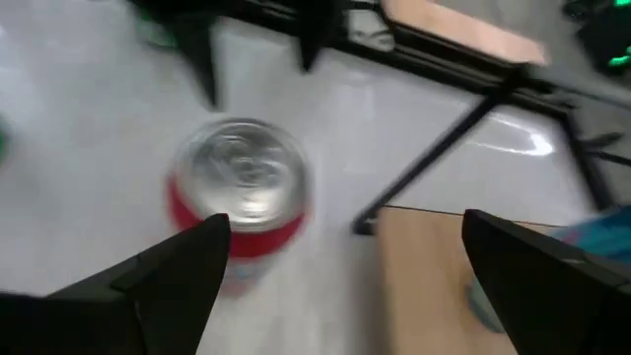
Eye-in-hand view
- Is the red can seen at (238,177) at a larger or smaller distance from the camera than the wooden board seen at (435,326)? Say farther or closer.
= closer
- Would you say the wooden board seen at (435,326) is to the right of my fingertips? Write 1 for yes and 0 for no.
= 1
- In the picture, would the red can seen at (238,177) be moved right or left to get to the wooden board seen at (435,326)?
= right
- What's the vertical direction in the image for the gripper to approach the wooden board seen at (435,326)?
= down
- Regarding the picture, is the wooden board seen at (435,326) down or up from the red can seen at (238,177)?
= down
